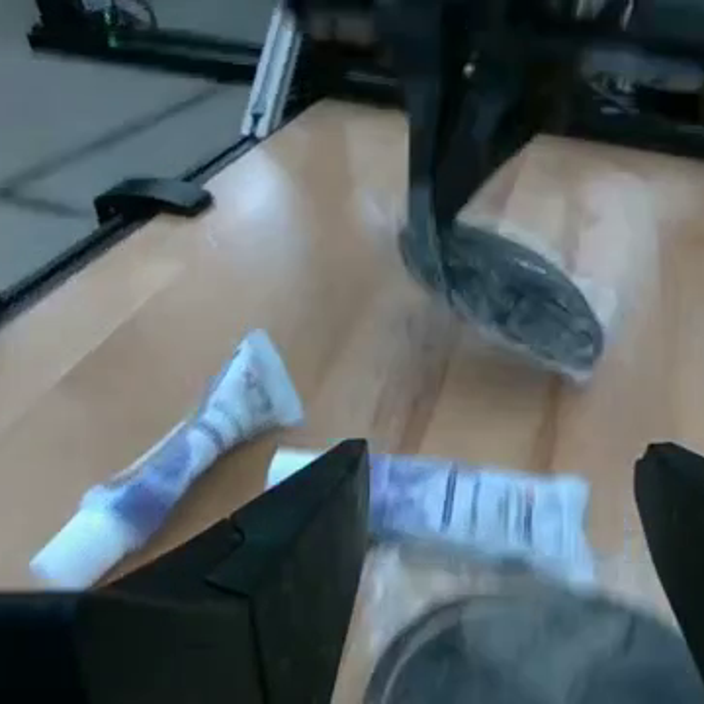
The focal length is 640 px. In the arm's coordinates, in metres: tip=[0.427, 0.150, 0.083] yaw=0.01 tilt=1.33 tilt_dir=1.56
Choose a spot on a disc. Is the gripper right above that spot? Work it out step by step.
Disc: at (517, 296)
Going straight down, the gripper lands at: (461, 691)
Offset right in the picture ≈ 0.022 m
Offset up in the picture ≈ 0.135 m
Picture right, in the arm's axes = (cos(yaw), sin(yaw)) = (cos(0.01), sin(0.01)) = (1.000, 0.010)
Picture up, in the arm's axes = (-sin(yaw), cos(yaw)) = (-0.010, 1.000)
Move = offset right × picture right + offset up × picture up = 0.022 × (1.000, 0.010) + 0.135 × (-0.010, 1.000) = (0.021, 0.135) m
Target = tip + move = (0.427, 0.150) + (0.021, 0.135) = (0.448, 0.285) m
Length of the move = √(0.021² + 0.135²) = 0.137 m
Lined up (within 0.02 m)? 0.137 ≥ 0.02, so no
